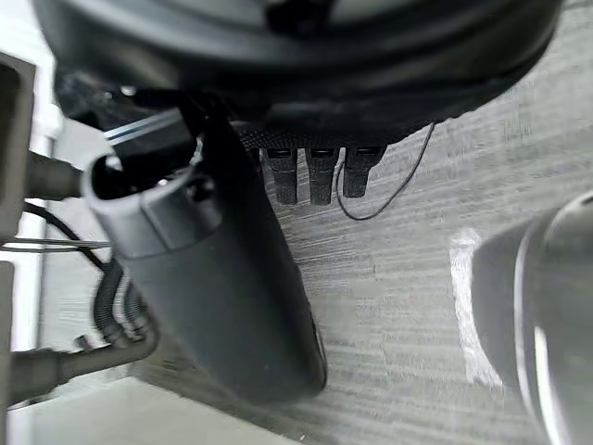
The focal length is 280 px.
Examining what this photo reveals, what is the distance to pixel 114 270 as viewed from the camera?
551mm

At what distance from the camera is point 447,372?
54.2 cm

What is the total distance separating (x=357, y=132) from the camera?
0.075m

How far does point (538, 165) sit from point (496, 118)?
114mm

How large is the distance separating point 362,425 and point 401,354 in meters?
0.204

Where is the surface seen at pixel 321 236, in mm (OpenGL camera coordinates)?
(55, -28, -753)

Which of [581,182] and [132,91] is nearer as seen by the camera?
[132,91]

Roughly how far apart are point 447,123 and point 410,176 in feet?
0.405

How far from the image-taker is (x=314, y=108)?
0.053m

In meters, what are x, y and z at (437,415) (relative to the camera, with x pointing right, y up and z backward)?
(0.270, -0.372, -0.547)

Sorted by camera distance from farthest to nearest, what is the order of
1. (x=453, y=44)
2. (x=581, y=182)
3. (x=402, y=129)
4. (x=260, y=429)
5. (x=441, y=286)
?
(x=260, y=429), (x=441, y=286), (x=581, y=182), (x=402, y=129), (x=453, y=44)

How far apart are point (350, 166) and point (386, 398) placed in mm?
647

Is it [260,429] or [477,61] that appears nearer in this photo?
[477,61]

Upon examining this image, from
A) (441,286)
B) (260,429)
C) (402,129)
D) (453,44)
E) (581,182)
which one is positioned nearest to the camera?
(453,44)

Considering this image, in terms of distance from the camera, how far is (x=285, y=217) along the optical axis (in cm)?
84.0

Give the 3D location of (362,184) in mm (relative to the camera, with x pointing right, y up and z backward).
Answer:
(35, 23, -157)

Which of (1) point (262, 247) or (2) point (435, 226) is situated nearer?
(1) point (262, 247)

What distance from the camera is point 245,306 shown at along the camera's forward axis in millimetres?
57

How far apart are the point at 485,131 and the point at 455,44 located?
60.1cm

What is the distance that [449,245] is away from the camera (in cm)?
55.3

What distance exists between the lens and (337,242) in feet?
2.358

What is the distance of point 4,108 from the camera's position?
380 mm

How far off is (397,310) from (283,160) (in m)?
0.572
